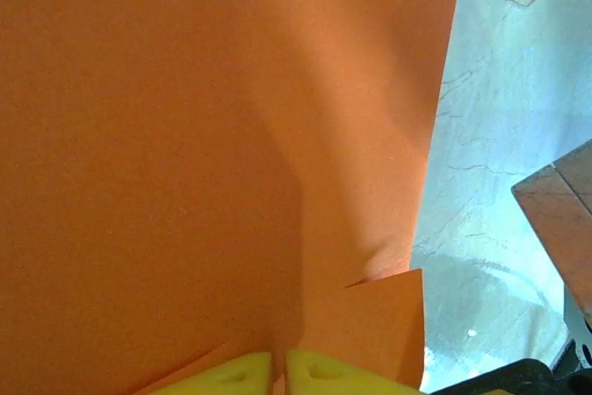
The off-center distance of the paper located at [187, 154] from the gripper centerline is 1.4 cm left.
